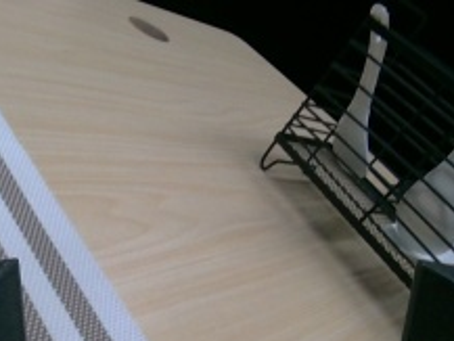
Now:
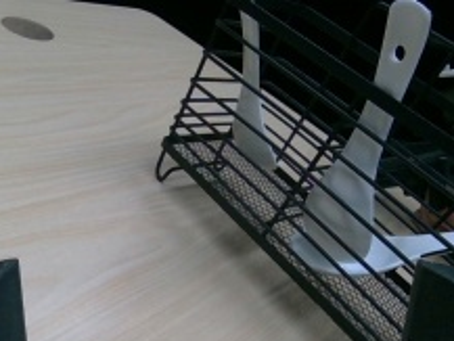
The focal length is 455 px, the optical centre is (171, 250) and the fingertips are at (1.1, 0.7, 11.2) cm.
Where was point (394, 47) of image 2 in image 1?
out of view
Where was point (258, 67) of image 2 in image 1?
[376, 77]
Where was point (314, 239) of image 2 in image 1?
[411, 228]
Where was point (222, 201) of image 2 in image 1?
[325, 189]
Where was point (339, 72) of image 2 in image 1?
out of view
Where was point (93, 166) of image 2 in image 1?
[211, 146]
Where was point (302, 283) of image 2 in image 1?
[392, 265]
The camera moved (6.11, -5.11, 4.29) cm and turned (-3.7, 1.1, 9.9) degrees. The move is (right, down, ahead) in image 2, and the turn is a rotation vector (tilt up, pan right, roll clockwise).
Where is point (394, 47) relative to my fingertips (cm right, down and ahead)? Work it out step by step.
In image 1: out of view, so can't triangulate
Depth: about 18.4 cm
Right of the camera = (x - centre x) * depth / focal length = (394 - 171) * 18.4 / 455 = 9.0 cm
Down from the camera = (y - centre y) * depth / focal length = (47 - 250) * 18.4 / 455 = -8.2 cm
Offset = (right, down, depth) - fingertips = (9.0, -8.2, 18.4) - (1.1, 0.7, 11.2) = (7.9, -8.9, 7.2) cm
Between the fingers? no
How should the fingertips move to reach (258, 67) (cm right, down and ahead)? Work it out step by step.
In image 1: (376, 77)
Lens distortion: small
Without the rotation = (376, 77) rotated by (3.7, -1.1, -9.9) degrees = (336, 11)
Disparity in x = 336 - 258 = 78 px
Pixels from centre = 336 - 171 = 165 px
Depth = (focal length * move right - pixels from centre * move ahead) / disparity = (455 * 6.11 - 165 * 4.29) / 78 = (2780.05 - 707.85) / 78 = 2072.2 / 78 = 26.6 cm
Right of the camera = (x - centre x) * depth / focal length = (258 - 171) * 26.6 / 455 = 5.1 cm
Down from the camera = (y - centre y) * depth / focal length = (67 - 250) * 26.6 / 455 = -10.7 cm
Offset = (right, down, depth) - fingertips = (5.1, -10.7, 26.6) - (1.1, 0.7, 11.2) = (4.0, -11.4, 15.4) cm
Between the fingers? no
